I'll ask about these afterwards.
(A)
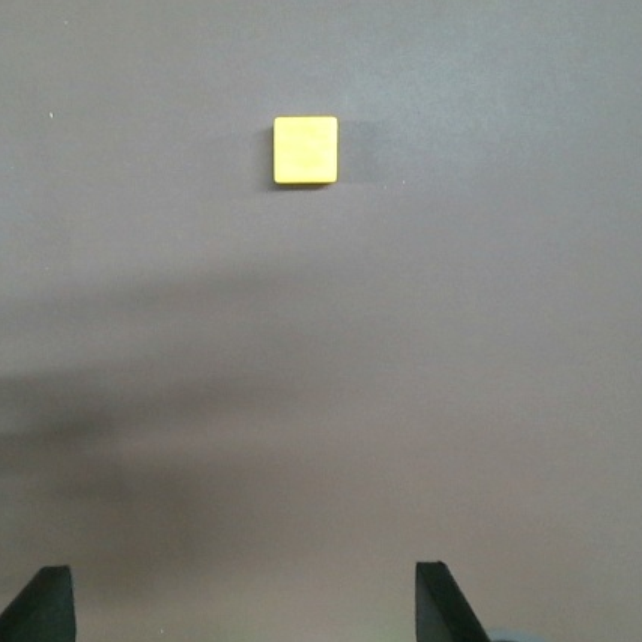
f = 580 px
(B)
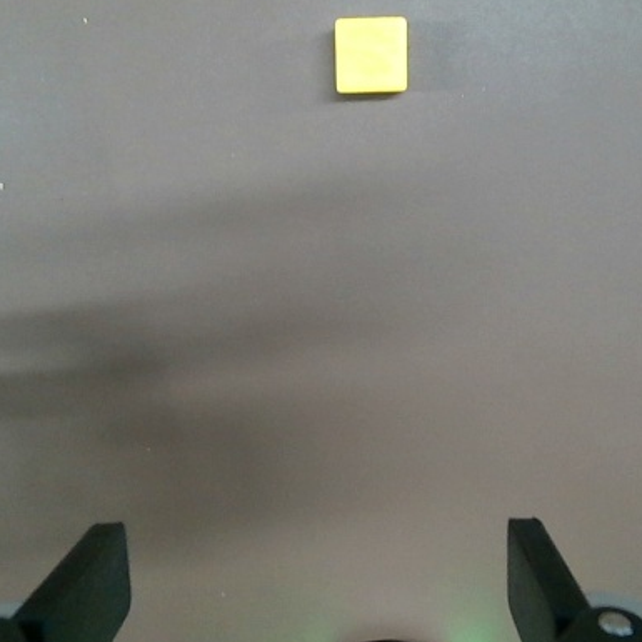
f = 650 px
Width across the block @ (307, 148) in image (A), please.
Around 2.0 in.

